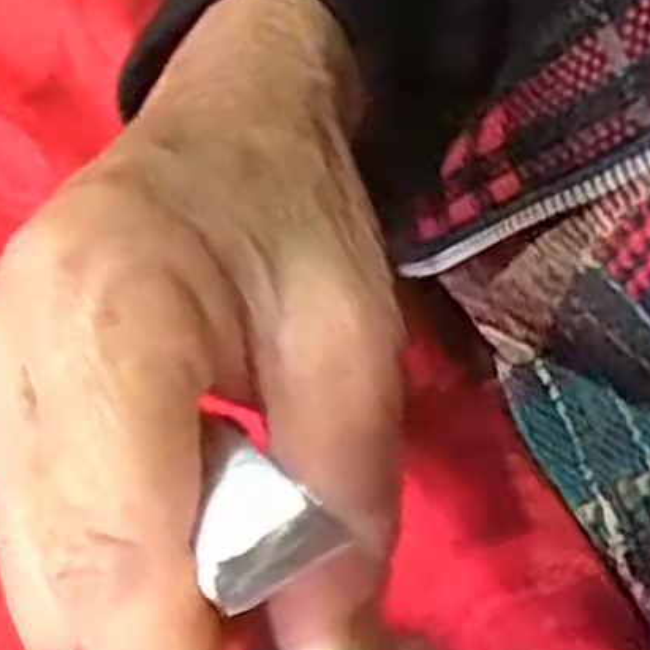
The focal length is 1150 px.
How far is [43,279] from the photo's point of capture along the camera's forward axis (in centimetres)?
15.3

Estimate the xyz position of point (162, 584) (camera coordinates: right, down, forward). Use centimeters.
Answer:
(-2.1, 3.4, 14.8)

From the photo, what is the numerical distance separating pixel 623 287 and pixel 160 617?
12.3cm

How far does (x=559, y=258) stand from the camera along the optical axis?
24.5cm

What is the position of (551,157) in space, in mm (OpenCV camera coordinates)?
(44, -32, 240)

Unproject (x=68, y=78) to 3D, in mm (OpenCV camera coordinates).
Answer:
(-70, -67, 318)

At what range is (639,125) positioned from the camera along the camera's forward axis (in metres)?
0.223

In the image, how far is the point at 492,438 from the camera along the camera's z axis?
0.294m

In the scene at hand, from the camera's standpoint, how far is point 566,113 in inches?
9.26

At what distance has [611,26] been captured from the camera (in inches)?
8.79

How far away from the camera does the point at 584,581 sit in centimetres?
27.4

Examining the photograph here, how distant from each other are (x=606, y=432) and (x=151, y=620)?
157mm

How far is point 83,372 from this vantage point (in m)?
0.149

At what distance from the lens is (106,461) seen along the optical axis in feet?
0.485
